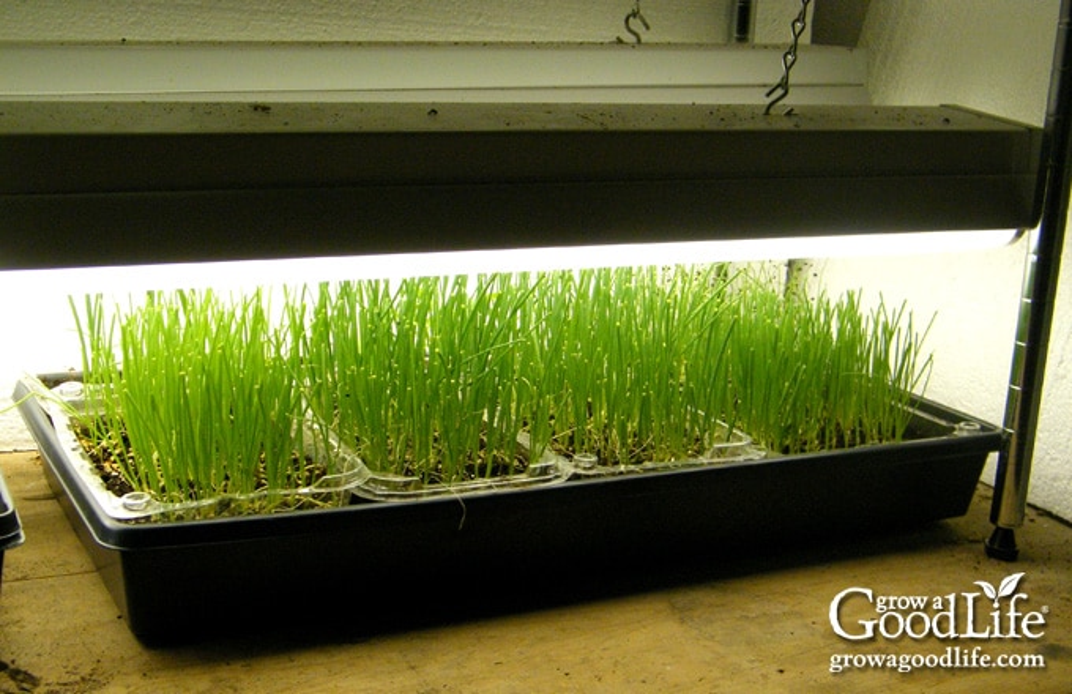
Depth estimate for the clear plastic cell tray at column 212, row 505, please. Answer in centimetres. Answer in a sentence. The distance from the camera to the clear plastic cell tray at column 212, row 505 is 90.6 centimetres.
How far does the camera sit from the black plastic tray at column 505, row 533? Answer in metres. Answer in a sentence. Measured from the camera, the black plastic tray at column 505, row 533 is 0.942 metres away.
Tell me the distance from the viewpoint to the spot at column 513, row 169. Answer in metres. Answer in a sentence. From the viewpoint of this photo, the spot at column 513, row 169 is 0.825 metres away.
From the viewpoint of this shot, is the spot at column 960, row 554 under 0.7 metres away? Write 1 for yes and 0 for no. 0
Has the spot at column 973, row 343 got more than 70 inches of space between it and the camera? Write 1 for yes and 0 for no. 0
